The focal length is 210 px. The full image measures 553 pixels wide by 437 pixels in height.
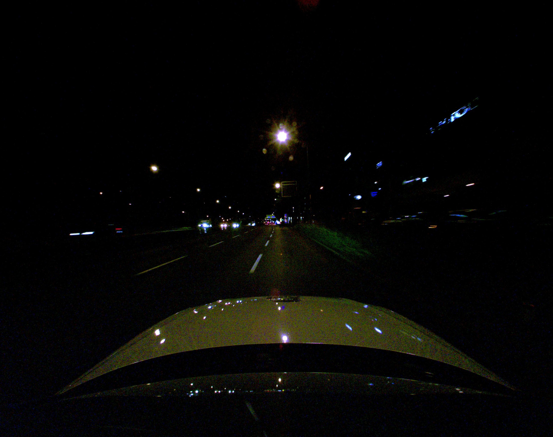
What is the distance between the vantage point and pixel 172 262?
7.52 metres

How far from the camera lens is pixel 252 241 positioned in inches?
580

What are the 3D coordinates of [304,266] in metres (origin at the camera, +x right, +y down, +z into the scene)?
(0.77, 1.56, 6.66)

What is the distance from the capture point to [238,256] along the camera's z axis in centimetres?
845

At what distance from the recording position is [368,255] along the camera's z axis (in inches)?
260

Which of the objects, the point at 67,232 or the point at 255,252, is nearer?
the point at 255,252

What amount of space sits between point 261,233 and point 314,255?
1470cm

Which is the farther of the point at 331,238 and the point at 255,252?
the point at 331,238

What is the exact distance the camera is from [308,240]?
48.1 ft

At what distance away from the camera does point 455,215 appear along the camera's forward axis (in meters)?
12.1

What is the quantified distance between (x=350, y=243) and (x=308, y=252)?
1.87 metres

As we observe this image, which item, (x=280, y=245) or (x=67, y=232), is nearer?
(x=280, y=245)

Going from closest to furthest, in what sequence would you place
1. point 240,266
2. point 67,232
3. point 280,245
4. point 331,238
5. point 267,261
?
1. point 240,266
2. point 267,261
3. point 331,238
4. point 280,245
5. point 67,232

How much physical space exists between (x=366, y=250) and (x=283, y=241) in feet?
26.5

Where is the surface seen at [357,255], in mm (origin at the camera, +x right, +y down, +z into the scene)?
(2732, 1335, 7297)

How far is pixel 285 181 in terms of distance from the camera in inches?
1292

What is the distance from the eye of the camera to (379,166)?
21.7 feet

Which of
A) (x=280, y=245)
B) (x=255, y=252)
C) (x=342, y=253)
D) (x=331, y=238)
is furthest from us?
(x=280, y=245)

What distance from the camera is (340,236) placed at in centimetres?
1006

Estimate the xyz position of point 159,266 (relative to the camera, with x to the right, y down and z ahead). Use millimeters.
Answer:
(-4020, 1612, 6851)

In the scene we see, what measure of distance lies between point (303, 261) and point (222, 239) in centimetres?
985

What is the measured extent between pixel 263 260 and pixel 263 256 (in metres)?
1.02

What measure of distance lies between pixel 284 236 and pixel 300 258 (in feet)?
34.8
